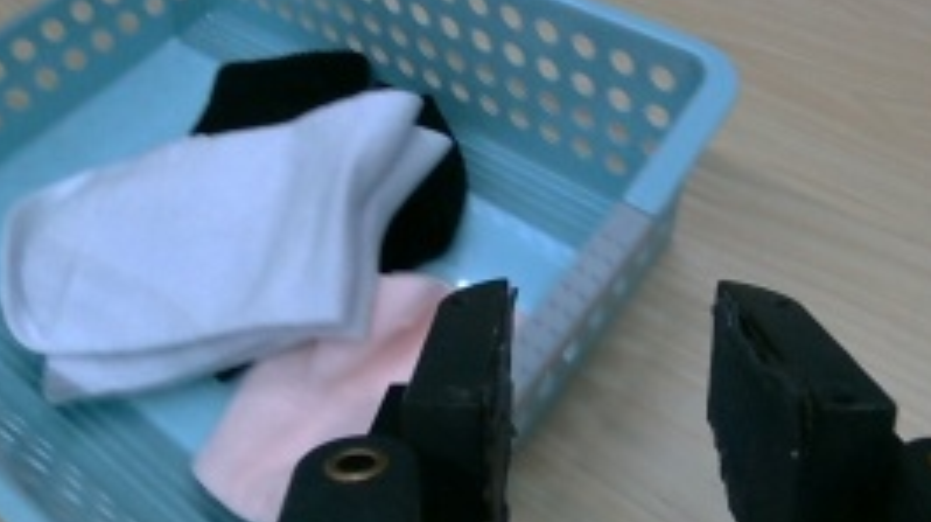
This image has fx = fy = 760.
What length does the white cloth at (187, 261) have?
13.7 centimetres.
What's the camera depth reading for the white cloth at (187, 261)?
26.4 centimetres.
